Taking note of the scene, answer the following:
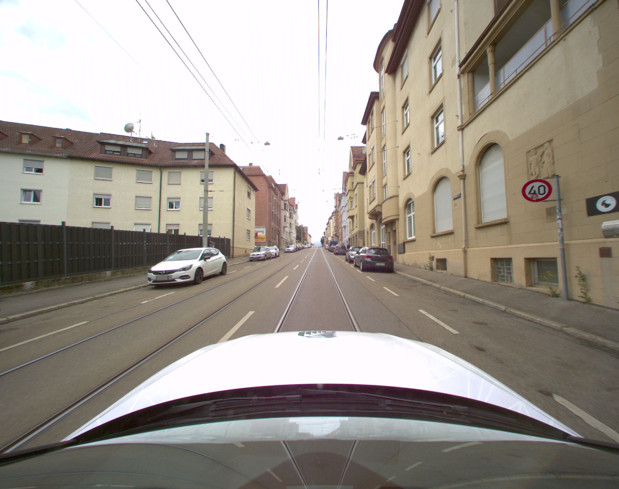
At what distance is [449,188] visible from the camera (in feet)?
35.8

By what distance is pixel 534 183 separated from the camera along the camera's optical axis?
19.0 feet

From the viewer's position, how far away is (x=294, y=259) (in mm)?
23099

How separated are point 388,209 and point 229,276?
41.5 feet

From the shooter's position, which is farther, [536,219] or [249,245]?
[249,245]

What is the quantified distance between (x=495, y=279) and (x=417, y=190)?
7577mm

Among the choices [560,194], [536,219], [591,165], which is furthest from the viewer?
[536,219]

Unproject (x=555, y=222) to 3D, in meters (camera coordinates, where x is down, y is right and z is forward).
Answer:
(-0.51, 5.97, 5.73)

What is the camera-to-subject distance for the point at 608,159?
4794 mm

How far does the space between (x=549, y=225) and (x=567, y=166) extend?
4.70 feet

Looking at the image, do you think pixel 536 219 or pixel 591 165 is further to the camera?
pixel 536 219

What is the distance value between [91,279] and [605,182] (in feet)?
51.9

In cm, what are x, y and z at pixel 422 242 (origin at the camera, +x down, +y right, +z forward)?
(-1, 626, 1334)

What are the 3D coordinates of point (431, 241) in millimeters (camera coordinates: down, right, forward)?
(-70, 6242, 12292)

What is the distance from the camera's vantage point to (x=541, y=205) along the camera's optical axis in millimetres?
5974

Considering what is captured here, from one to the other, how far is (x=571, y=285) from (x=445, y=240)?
5.65m

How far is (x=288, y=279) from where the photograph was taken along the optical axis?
10402mm

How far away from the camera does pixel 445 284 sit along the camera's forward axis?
328 inches

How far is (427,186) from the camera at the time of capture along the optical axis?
12650 mm

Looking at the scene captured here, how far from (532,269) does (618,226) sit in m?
2.35

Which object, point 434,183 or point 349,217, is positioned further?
point 349,217

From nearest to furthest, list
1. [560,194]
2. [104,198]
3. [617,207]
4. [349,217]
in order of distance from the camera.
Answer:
[617,207]
[560,194]
[104,198]
[349,217]

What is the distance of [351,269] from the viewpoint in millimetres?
14396
